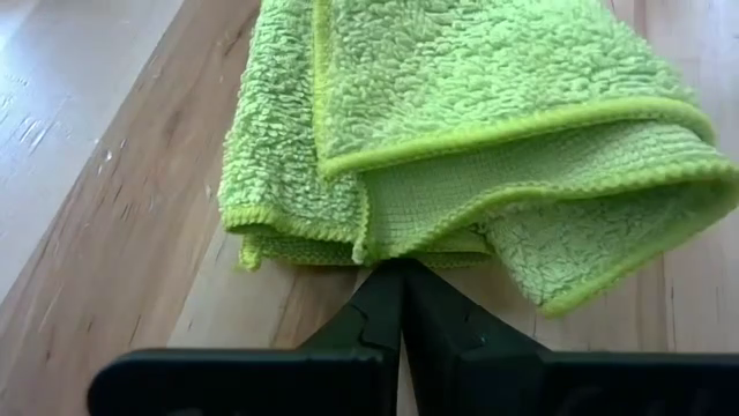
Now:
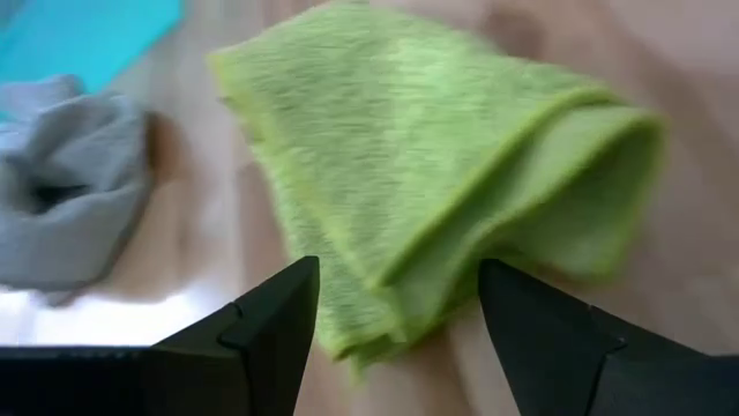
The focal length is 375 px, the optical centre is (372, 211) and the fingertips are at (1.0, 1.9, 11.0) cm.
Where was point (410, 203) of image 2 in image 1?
[435, 110]
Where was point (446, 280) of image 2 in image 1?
[437, 226]
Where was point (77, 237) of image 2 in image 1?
out of view
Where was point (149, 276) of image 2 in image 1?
out of view
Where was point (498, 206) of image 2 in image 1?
[532, 172]
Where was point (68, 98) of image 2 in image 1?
out of view
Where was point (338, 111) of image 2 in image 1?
out of view
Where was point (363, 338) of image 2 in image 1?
[287, 227]
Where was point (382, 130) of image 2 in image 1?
[450, 26]
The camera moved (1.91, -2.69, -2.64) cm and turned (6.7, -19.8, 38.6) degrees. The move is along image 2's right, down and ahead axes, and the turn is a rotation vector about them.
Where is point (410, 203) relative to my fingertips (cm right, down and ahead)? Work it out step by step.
In image 1: (435, 110)
Lens distortion: small
Corrected for the turn = (435, 110) rotated by (-6.7, 19.8, -38.6) degrees = (496, 84)
Disparity in y = 84 - 203 = -119 px
Pixels from centre = 84 - 211 = -127 px
Depth = (focal length * move down - pixels from centre * move ahead) / disparity = (375 * (-2.69) - (-127) * (-2.64)) / (-119) = (-1008.75 - 335.28) / (-119) = -1344.03 / (-119) = 11.3 cm
Right of the camera = (x - centre x) * depth / focal length = (410 - 372) * 11.3 / 375 = 1.1 cm
Down from the camera = (y - centre y) * depth / focal length = (203 - 211) * 11.3 / 375 = -0.2 cm
From the fingertips = (right, down, depth) - fingertips = (1.1, -0.2, 11.3) - (1.0, 1.9, 11.0) = (0.1, -2.1, 0.3) cm
Is that point where the fingertips would close? no
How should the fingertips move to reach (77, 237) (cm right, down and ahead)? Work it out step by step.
In image 1: out of view, so can't triangulate
Estimated depth: about 20.4 cm
Right of the camera: about -16.2 cm
Down from the camera: about 1.4 cm
From the fingertips = (right, down, depth) - fingertips = (-16.2, 1.4, 20.4) - (1.0, 1.9, 11.0) = (-17.2, -0.5, 9.4) cm
Is that point where the fingertips would close? no
